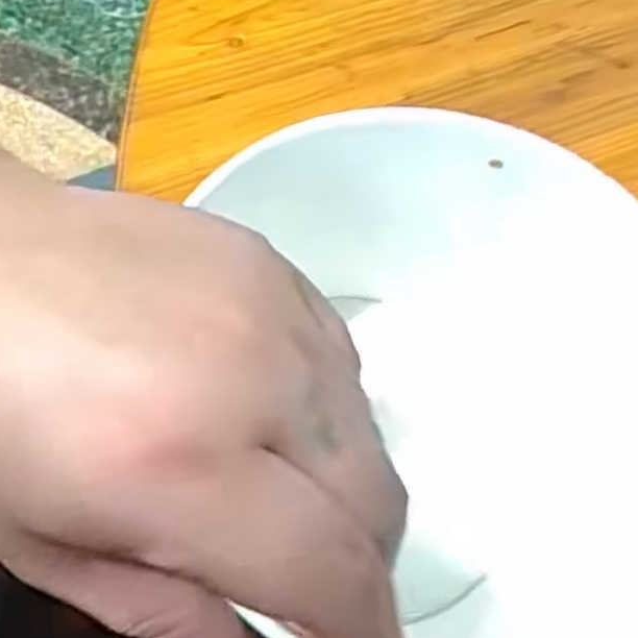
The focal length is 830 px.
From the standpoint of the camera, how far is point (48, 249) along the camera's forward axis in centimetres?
17.5

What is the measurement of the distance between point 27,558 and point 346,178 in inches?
5.44

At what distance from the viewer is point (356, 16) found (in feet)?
1.435

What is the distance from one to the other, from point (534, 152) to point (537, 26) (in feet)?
0.745

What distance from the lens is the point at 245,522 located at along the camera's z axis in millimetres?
160

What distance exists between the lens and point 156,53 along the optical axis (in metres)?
0.412

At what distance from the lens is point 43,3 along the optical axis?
1.316 metres

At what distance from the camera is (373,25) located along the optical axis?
1.433 ft

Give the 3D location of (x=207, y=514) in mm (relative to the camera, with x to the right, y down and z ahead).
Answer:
(-21, 35, 157)

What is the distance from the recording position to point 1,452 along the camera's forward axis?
6.30 inches

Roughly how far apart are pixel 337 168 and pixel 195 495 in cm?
12.7

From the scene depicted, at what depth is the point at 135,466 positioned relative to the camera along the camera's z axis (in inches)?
6.05

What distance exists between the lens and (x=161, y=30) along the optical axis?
0.418 m

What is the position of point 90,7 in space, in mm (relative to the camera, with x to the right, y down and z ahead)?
(-387, -528, 1317)

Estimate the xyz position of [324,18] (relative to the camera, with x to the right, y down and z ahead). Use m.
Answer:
(0.003, -0.163, 0.435)
